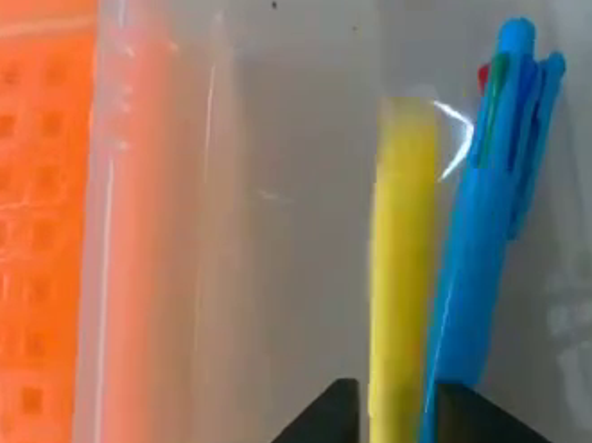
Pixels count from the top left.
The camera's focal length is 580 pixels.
Which way would you flick the thin yellow pen at pixel (402, 199), left or right from the camera's view, to widen its gap to the blue pen at pixel (497, 185)?
left

If this photo were printed on thin paper and held up to a light, would the blue pen at pixel (497, 185) look to the left or right of the thin yellow pen at pixel (402, 199) when seen from the front?
right

